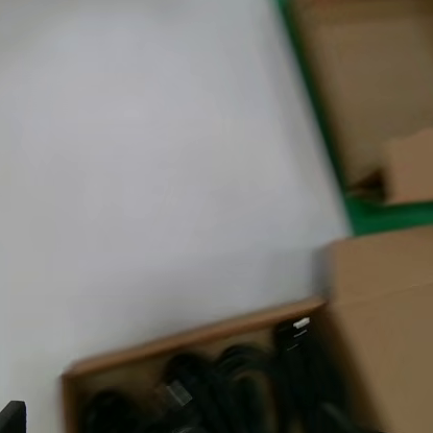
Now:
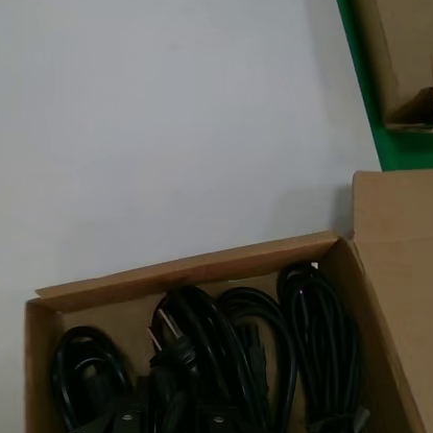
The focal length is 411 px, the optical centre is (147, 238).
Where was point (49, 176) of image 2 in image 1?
[59, 252]
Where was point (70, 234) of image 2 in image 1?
[83, 305]
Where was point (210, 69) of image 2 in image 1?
[196, 146]
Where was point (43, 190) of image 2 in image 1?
[55, 265]
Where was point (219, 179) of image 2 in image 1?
[213, 247]
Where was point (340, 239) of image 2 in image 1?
[326, 303]
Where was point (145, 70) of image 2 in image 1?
[139, 148]
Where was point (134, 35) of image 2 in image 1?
[125, 117]
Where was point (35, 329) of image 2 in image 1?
[67, 402]
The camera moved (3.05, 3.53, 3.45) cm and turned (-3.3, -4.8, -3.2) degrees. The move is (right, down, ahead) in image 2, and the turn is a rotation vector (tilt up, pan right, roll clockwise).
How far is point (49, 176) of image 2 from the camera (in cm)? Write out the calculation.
Same point in image 1: (59, 252)
Lens distortion: small
Corrected for the turn = (59, 252) rotated by (3.3, 4.8, 3.2) degrees = (94, 224)
Parallax in y = 224 - 176 = 48 px
Pixels from centre = 224 - 238 = -14 px
Depth = (focal length × move down - pixels from centre × move ahead) / parallax = (411 × 3.53 - (-14) × 3.45) / 48 = (1450.83 - (-48.3)) / 48 = 1499.13 / 48 = 31.2 cm
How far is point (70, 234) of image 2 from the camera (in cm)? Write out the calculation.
Same point in image 1: (83, 305)
Lens distortion: small
Corrected for the turn = (83, 305) rotated by (3.3, 4.8, 3.2) degrees = (115, 278)
Parallax in x = 115 - 70 = 45 px
Pixels from centre = 115 - 147 = -32 px
Depth = (focal length × move right - pixels from centre × move ahead) / parallax = (411 × 3.05 - (-32) × 3.45) / 45 = (1253.55 - (-110.4)) / 45 = 1363.95 / 45 = 30.3 cm
